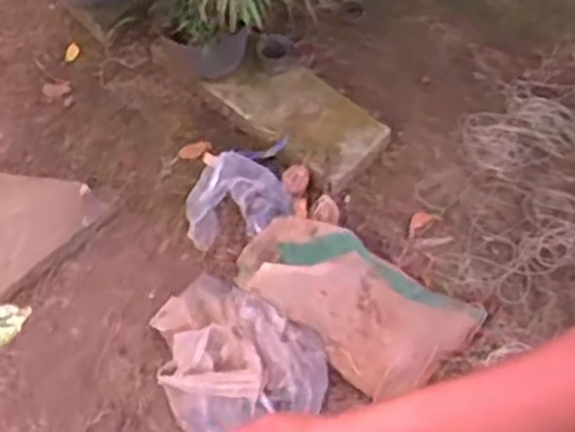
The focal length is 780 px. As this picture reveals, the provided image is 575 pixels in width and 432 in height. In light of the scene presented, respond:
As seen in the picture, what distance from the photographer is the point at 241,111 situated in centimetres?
191.0

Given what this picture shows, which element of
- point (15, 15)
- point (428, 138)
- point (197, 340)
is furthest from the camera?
point (15, 15)

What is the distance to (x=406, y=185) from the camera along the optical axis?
1848mm

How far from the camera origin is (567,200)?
5.981 feet

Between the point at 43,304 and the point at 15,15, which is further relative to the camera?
the point at 15,15

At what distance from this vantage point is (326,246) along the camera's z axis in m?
1.704

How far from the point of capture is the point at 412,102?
6.469 ft

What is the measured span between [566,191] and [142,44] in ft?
3.563

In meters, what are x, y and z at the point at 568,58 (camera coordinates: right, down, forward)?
(0.712, -0.398, 2.037)

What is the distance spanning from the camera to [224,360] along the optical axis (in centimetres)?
160.0

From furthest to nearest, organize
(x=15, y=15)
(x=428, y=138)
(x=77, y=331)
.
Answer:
1. (x=15, y=15)
2. (x=428, y=138)
3. (x=77, y=331)

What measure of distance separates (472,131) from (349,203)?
356 mm

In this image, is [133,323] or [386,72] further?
[386,72]

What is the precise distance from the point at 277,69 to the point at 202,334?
0.731 meters

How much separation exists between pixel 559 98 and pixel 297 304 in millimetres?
871

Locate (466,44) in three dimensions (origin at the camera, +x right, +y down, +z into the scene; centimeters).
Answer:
(46.6, -44.5, 208.4)

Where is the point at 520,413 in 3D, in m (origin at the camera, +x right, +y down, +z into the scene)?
(0.169, 0.143, 0.574)

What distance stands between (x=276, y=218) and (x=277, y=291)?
0.621ft

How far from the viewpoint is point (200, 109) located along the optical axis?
1.948 metres

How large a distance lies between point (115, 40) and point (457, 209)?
0.959 metres

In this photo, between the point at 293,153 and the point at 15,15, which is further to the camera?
the point at 15,15

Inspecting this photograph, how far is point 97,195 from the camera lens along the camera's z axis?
5.762 feet

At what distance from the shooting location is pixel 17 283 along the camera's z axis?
5.722 feet
